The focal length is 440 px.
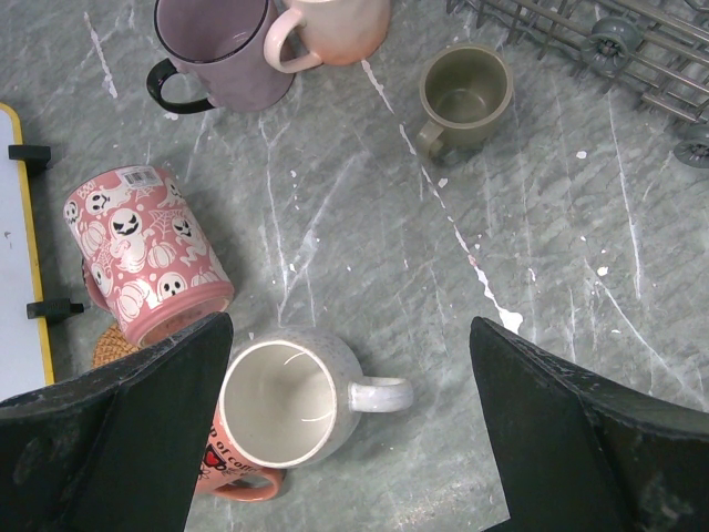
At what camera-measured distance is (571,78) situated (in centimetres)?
35.5

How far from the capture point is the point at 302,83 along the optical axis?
39.1 centimetres

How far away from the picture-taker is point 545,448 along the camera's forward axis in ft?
0.30

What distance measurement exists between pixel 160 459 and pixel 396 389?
19.1 centimetres

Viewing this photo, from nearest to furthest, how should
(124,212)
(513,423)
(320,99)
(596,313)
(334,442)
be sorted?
1. (513,423)
2. (334,442)
3. (124,212)
4. (596,313)
5. (320,99)

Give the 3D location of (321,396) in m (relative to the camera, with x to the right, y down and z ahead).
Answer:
(-0.025, 0.101, 0.345)

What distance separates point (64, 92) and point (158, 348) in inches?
17.54

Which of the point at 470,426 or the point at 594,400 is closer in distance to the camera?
the point at 594,400

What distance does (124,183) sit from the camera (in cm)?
31.3

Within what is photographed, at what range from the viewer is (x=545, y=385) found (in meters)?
0.09

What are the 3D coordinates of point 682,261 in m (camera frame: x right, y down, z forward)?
(0.250, -0.006, 0.325)

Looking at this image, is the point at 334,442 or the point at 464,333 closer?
the point at 334,442

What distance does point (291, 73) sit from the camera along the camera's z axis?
0.38 meters

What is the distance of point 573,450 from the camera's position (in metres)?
0.08

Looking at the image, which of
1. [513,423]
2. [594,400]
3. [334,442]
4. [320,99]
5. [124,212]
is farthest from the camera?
[320,99]

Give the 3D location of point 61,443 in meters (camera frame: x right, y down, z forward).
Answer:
(-0.044, 0.027, 0.065)

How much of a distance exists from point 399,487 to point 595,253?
0.24 m

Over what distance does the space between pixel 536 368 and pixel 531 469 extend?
2.4cm

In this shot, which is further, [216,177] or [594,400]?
[216,177]

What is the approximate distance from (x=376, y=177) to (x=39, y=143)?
0.34m

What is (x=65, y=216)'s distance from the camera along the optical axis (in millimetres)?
321

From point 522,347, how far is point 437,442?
0.830 ft

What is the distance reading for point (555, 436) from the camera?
0.09 meters
